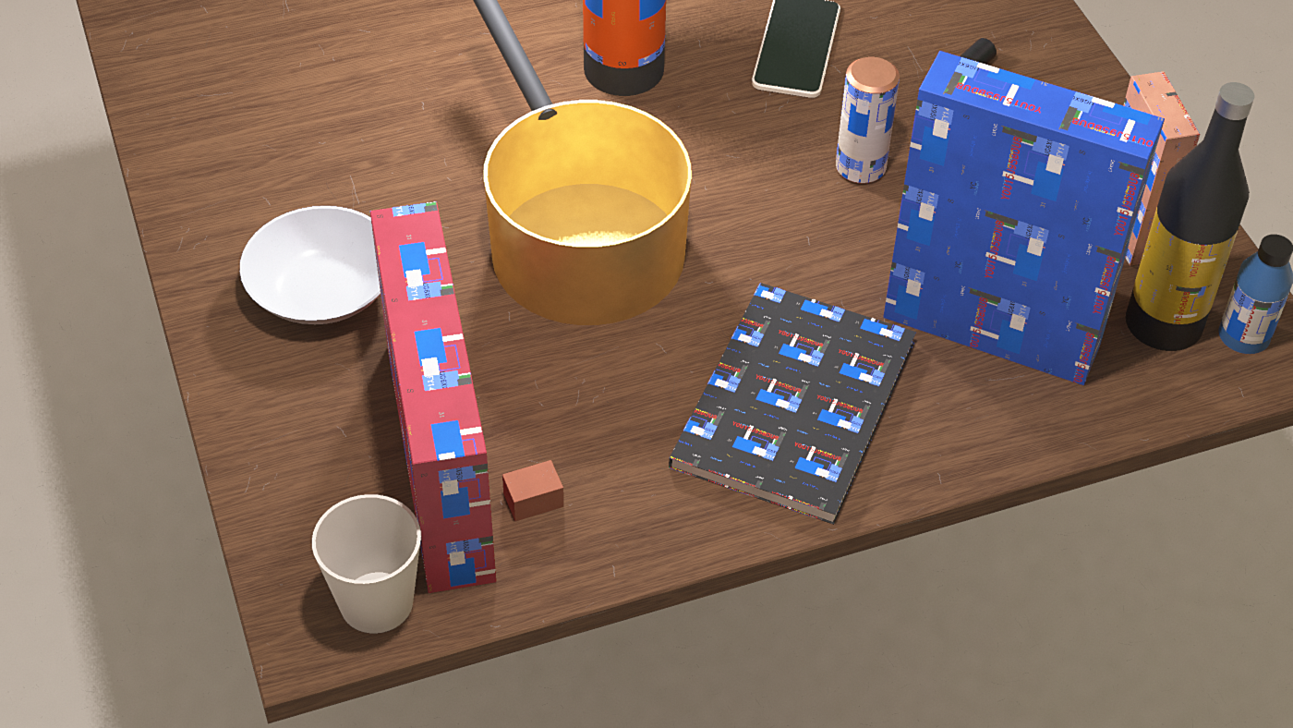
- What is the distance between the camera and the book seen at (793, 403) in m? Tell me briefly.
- I'd estimate 1.90 m.
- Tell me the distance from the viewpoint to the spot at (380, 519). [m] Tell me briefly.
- About 1.74 m.
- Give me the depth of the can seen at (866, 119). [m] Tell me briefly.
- Its depth is about 2.04 m.
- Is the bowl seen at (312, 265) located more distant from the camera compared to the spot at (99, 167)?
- no
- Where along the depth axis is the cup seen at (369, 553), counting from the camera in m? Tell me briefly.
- Somewhere near 1.77 m.
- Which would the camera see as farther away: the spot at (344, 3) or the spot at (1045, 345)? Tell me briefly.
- the spot at (344, 3)
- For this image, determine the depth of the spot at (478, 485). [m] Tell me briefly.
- Depth: 1.68 m.
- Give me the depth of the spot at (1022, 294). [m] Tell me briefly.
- 1.89 m or so.
